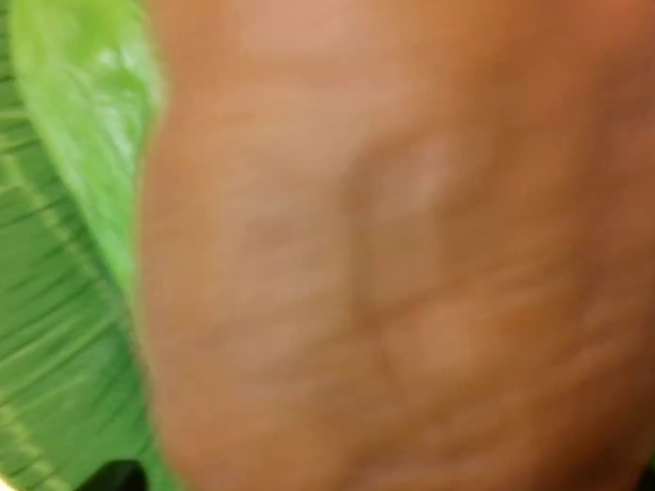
Distance of the spot at (540, 167) from the lens? Report lengths in mm. Roughly is fine.

80 millimetres.

Distance between the spot at (241, 401) and the spot at (106, 475) please
Report lengths in mm. Roughly is fine.

32 millimetres.

For this image, determine the depth of the spot at (221, 478). Report lengths in mm. Roughly is fine.

90 millimetres.

Which object has the greater depth, the spot at (245, 138) or the spot at (106, 475)?

The spot at (106, 475).

Give me the direct distance from the spot at (245, 138) to the spot at (221, 478). Report lengths in mm. Roughly is fine.

36 millimetres.

What's the z-distance of the spot at (307, 55) from the camera? Report lengths in mm. Roughly is fine.

81 millimetres.

